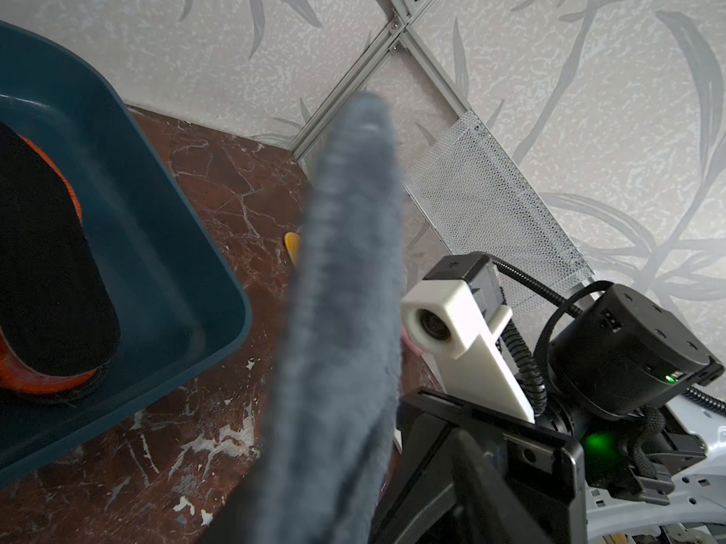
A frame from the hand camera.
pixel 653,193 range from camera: 547 mm
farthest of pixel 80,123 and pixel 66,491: pixel 80,123
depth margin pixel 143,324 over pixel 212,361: 44 mm
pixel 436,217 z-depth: 643 mm
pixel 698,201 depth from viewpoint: 522 mm
